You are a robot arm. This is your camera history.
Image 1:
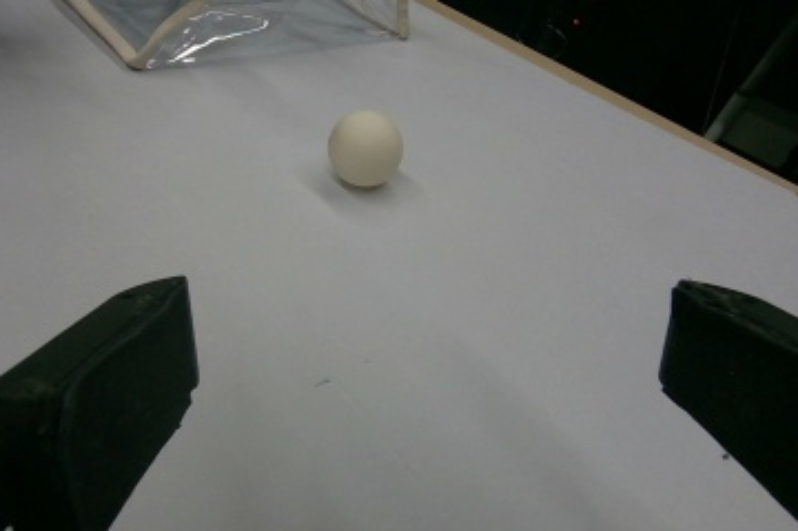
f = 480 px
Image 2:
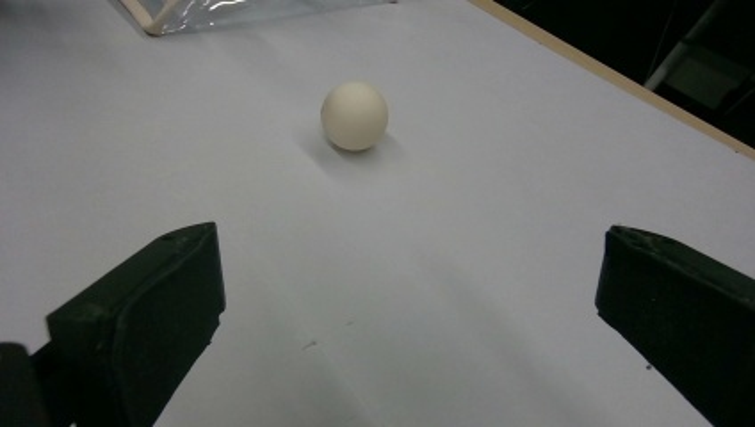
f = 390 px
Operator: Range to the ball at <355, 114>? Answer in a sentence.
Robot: Along the camera's viewing axis, the ball at <355, 114> is 21.2 cm out.
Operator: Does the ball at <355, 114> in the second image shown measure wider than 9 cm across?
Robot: nope
